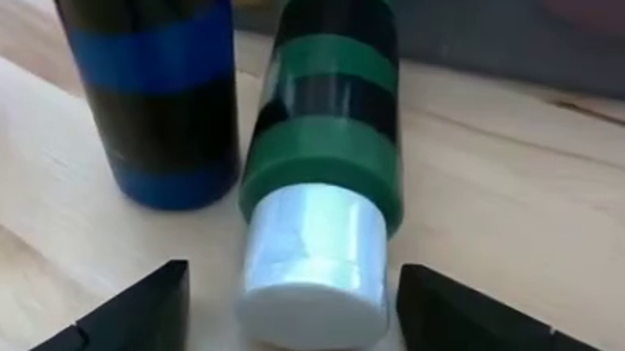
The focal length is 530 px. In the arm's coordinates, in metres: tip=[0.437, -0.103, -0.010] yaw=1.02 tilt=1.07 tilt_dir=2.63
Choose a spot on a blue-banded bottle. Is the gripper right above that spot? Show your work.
Blue-banded bottle: at (143, 64)
Where the gripper would land: (301, 283)
Offset right in the picture ~ -0.027 m
Offset up in the picture ~ 0.023 m
Picture right, in the arm's axes = (cos(yaw), sin(yaw)) = (cos(1.02), sin(1.02)) = (0.523, 0.852)
Picture up, in the arm's axes = (-sin(yaw), cos(yaw)) = (-0.852, 0.523)
Move = offset right * picture right + offset up * picture up = -0.027 * (0.523, 0.852) + 0.023 * (-0.852, 0.523) = (-0.034, -0.011) m
Goal = tip + move = (0.437, -0.103) + (-0.034, -0.011) = (0.403, -0.114) m
Length of the move = sqrt((-0.034)**2 + (-0.011)**2) = 0.036 m
Lined up (within 0.02 m)? 0.036 >= 0.02, so no
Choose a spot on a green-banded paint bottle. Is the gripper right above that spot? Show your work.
Green-banded paint bottle: at (321, 129)
Where the gripper would land: (301, 283)
Offset right in the picture ~ 0.005 m
Offset up in the picture ~ 0.018 m
Picture right, in the arm's axes = (cos(yaw), sin(yaw)) = (cos(1.02), sin(1.02)) = (0.523, 0.852)
Picture up, in the arm's axes = (-sin(yaw), cos(yaw)) = (-0.852, 0.523)
Move = offset right * picture right + offset up * picture up = 0.005 * (0.523, 0.852) + 0.018 * (-0.852, 0.523) = (-0.013, 0.014) m
Goal = tip + move = (0.437, -0.103) + (-0.013, 0.014) = (0.424, -0.089) m
Length of the move = sqrt((-0.013)**2 + 0.014**2) = 0.019 m
Lined up (within 0.02 m)? 0.019 < 0.02, so yes
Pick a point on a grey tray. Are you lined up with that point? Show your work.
Grey tray: at (505, 15)
Where the gripper would land: (301, 283)
Offset right in the picture ~ 0.060 m
Offset up in the picture ~ 0.074 m
Picture right, in the arm's axes = (cos(yaw), sin(yaw)) = (cos(1.02), sin(1.02)) = (0.523, 0.852)
Picture up, in the arm's axes = (-sin(yaw), cos(yaw)) = (-0.852, 0.523)
Move = offset right * picture right + offset up * picture up = 0.060 * (0.523, 0.852) + 0.074 * (-0.852, 0.523) = (-0.032, 0.090) m
Goal = tip + move = (0.437, -0.103) + (-0.032, 0.090) = (0.405, -0.013) m
Length of the move = sqrt((-0.032)**2 + 0.090**2) = 0.096 m
Lined up (within 0.02 m)? 0.096 >= 0.02, so no
